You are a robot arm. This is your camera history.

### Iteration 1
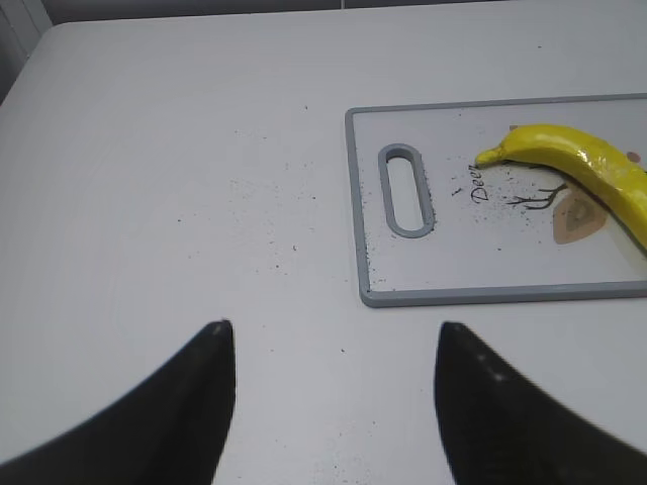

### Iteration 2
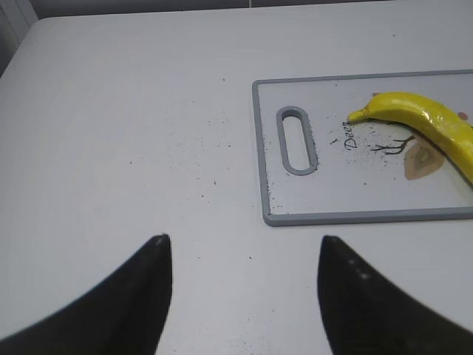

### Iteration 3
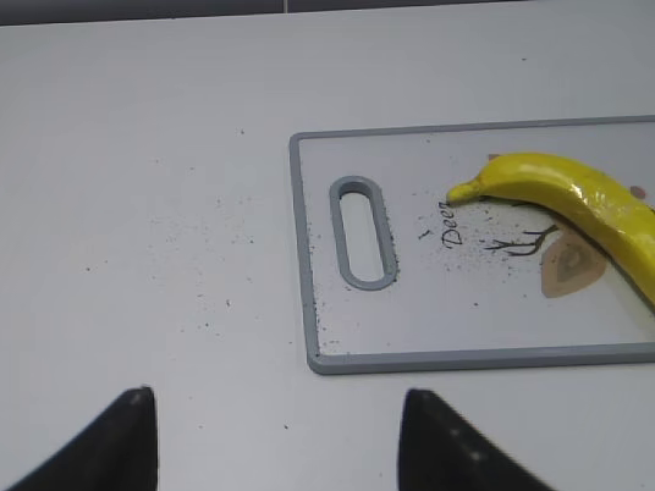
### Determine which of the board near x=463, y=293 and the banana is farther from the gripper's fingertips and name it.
The banana.

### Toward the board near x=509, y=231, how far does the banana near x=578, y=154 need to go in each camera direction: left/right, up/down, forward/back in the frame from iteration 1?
Left by 6.1 cm; down by 6.4 cm; back by 1.1 cm.

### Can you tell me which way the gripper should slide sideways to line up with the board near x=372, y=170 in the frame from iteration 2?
Right.

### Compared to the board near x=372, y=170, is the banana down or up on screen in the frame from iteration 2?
Up.

